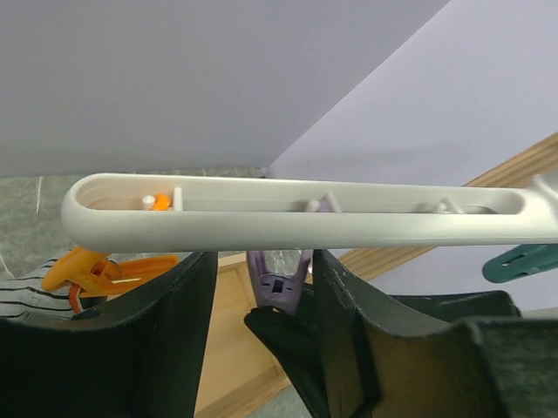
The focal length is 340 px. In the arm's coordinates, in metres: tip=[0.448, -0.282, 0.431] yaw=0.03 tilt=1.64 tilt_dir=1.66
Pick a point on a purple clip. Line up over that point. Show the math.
Purple clip: at (277, 279)
Where the gripper would land: (264, 251)
Error right in the image: about 0.016 m
Error up in the image: about -0.002 m
Image right, in the arm's axes = (cos(yaw), sin(yaw)) = (cos(0.03), sin(0.03)) = (1.000, 0.030)
Image up, in the arm's axes = (-sin(yaw), cos(yaw)) = (-0.030, 1.000)
Move = error right * image right + error up * image up = 0.016 * (1.000, 0.030) + (-0.002) * (-0.030, 1.000) = (0.016, -0.002) m
New position = tip + move = (0.448, -0.282) + (0.016, -0.002) = (0.464, -0.284) m
Distance to move = sqrt(0.016^2 + (-0.002)^2) = 0.016 m
Lined up before moving (within 0.02 m)? 0.016 < 0.02, so yes
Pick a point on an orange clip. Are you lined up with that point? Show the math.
Orange clip: at (96, 270)
Where the gripper would land: (264, 251)
Error right in the image: about -0.056 m
Error up in the image: about -0.019 m
Image right, in the arm's axes = (cos(yaw), sin(yaw)) = (cos(0.03), sin(0.03)) = (1.000, 0.030)
Image up, in the arm's axes = (-sin(yaw), cos(yaw)) = (-0.030, 1.000)
Move = error right * image right + error up * image up = -0.056 * (1.000, 0.030) + (-0.019) * (-0.030, 1.000) = (-0.055, -0.021) m
New position = tip + move = (0.448, -0.282) + (-0.055, -0.021) = (0.393, -0.303) m
Distance to move = sqrt((-0.055)^2 + (-0.021)^2) = 0.059 m
Lined up (within 0.02 m)? 0.059 >= 0.02, so no
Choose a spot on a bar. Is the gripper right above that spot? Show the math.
Bar: at (305, 218)
Where the gripper would land: (264, 251)
Error right in the image: about -0.014 m, after correcting for the viewing angle (in raw pixels, the point is right of the landing spot)
Error up in the image: about -0.019 m, after correcting for the viewing angle (in raw pixels, the point is above the landing spot)
Image right, in the arm's axes = (cos(yaw), sin(yaw)) = (cos(0.03), sin(0.03)) = (1.000, 0.030)
Image up, in the arm's axes = (-sin(yaw), cos(yaw)) = (-0.030, 1.000)
Move = error right * image right + error up * image up = -0.014 * (1.000, 0.030) + (-0.019) * (-0.030, 1.000) = (-0.013, -0.019) m
New position = tip + move = (0.448, -0.282) + (-0.013, -0.019) = (0.435, -0.301) m
Distance to move = sqrt((-0.013)^2 + (-0.019)^2) = 0.023 m
Lined up (within 0.02 m)? 0.023 >= 0.02, so no
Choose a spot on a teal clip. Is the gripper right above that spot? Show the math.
Teal clip: at (523, 261)
Where the gripper would land: (264, 251)
Error right in the image: about 0.146 m
Error up in the image: about 0.029 m, after correcting for the viewing angle (in raw pixels, the point is below the landing spot)
Image right, in the arm's axes = (cos(yaw), sin(yaw)) = (cos(0.03), sin(0.03)) = (1.000, 0.030)
Image up, in the arm's axes = (-sin(yaw), cos(yaw)) = (-0.030, 1.000)
Move = error right * image right + error up * image up = 0.146 * (1.000, 0.030) + 0.029 * (-0.030, 1.000) = (0.145, 0.033) m
New position = tip + move = (0.448, -0.282) + (0.145, 0.033) = (0.593, -0.249) m
Distance to move = sqrt(0.145^2 + 0.033^2) = 0.149 m
Lined up (within 0.02 m)? 0.149 >= 0.02, so no
